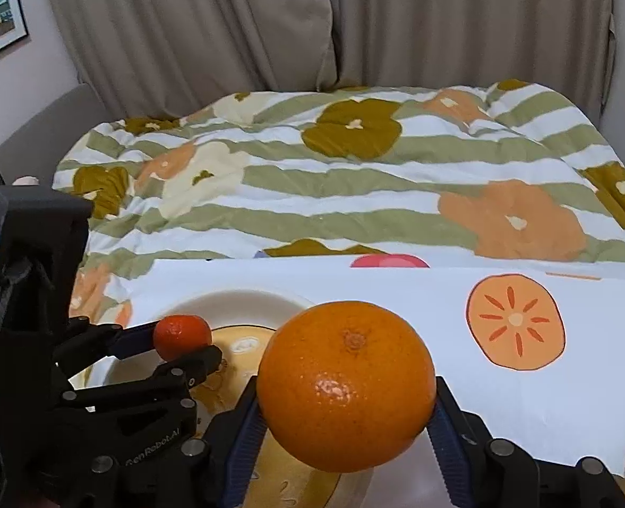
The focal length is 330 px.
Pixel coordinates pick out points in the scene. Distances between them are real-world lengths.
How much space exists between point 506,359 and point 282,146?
2.390 feet

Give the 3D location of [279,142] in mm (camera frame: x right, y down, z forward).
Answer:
(-88, -289, 808)

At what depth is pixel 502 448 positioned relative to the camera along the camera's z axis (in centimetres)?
5.9

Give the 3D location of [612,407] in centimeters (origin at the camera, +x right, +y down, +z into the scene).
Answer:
(20.7, 9.8, 13.4)

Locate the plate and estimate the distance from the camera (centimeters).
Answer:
(258, 305), 22.5 centimeters

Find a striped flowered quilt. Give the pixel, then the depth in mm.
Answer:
(370, 181), 643 mm

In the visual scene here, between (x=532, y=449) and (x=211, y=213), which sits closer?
(x=532, y=449)

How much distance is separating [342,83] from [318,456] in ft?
3.779

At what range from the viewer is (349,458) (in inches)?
3.00

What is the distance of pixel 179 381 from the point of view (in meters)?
0.146

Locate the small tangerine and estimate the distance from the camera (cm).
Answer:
(181,335), 18.7 cm

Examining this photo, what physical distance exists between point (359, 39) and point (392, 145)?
0.528m

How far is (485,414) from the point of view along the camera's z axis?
0.162 m

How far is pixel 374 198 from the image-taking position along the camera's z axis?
0.603 meters

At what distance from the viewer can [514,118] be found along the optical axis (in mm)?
760

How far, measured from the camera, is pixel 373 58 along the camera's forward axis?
3.259 feet

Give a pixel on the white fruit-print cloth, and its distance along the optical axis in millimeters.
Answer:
(582, 362), 164 millimeters

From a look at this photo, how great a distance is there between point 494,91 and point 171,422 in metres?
1.150

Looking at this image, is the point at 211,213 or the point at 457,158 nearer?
the point at 457,158

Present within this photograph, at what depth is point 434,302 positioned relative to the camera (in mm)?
227

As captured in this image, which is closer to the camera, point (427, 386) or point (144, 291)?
point (427, 386)
